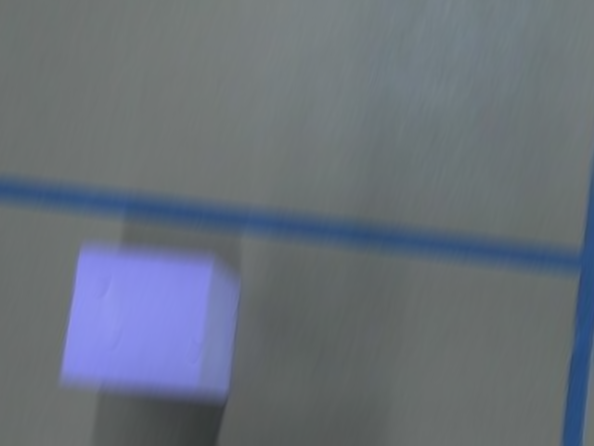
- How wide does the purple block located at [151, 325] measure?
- The purple block located at [151, 325] has a width of 3.1 inches.
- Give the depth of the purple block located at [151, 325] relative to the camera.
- Relative to the camera, the purple block located at [151, 325] sits at a depth of 13.0 inches.
